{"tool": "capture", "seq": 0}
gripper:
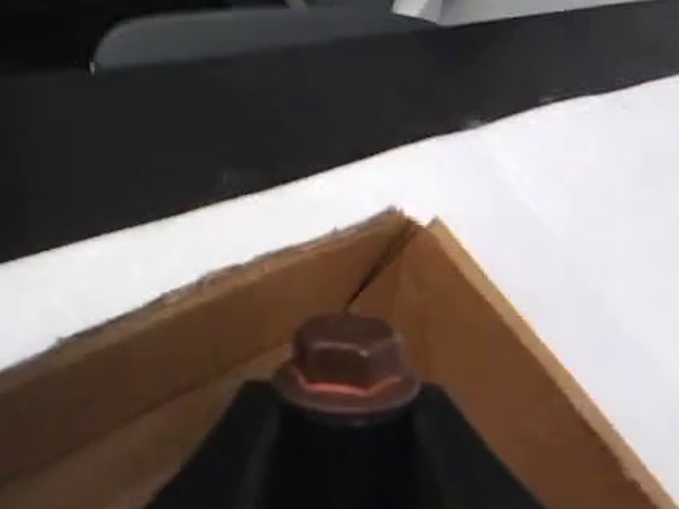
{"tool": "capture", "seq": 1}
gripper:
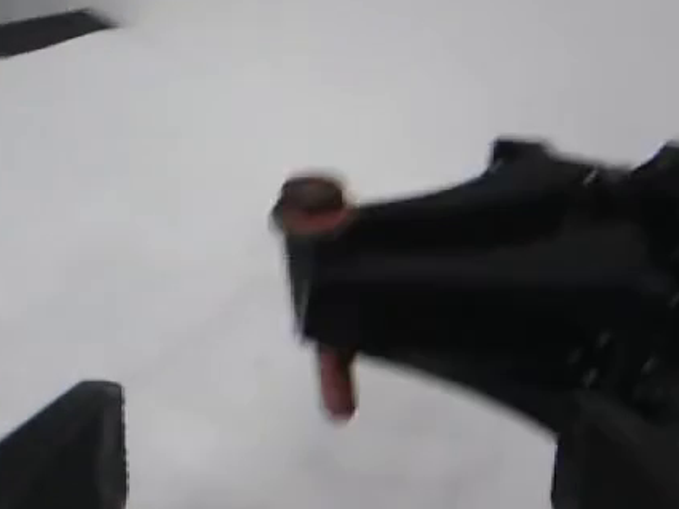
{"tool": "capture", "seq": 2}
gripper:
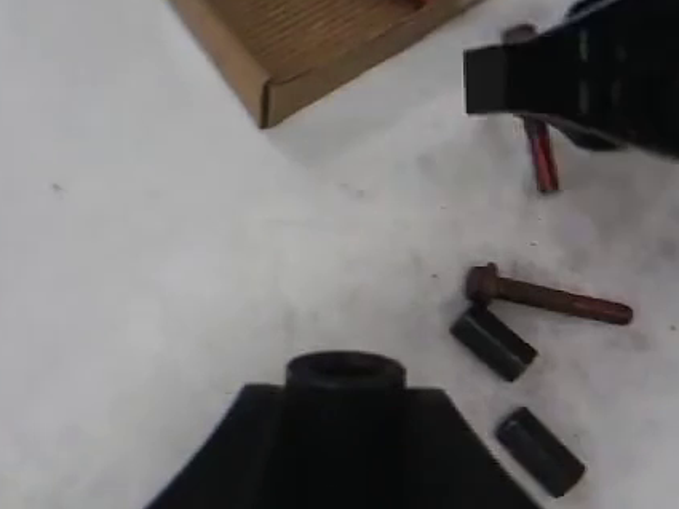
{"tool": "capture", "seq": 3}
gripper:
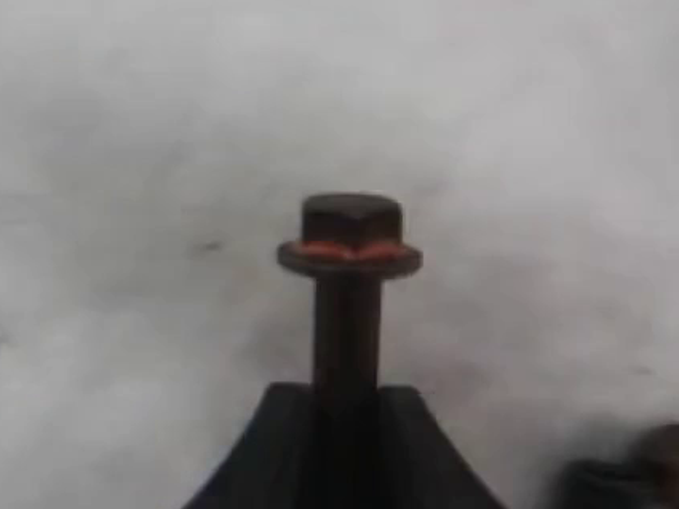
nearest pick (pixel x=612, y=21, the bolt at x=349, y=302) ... the bolt at x=349, y=302
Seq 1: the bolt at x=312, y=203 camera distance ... 6.6 inches
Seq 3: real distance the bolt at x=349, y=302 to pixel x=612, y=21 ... 3.9 inches
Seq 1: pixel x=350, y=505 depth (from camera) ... 16.0 inches
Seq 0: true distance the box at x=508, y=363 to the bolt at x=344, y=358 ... 3.7 inches
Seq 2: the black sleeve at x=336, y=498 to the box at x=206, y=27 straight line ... 10.9 inches
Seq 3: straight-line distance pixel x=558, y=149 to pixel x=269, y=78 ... 2.5 inches
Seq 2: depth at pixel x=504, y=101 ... 9.6 inches
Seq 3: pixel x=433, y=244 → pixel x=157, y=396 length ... 2.4 inches
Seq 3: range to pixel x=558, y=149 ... 6.5 inches
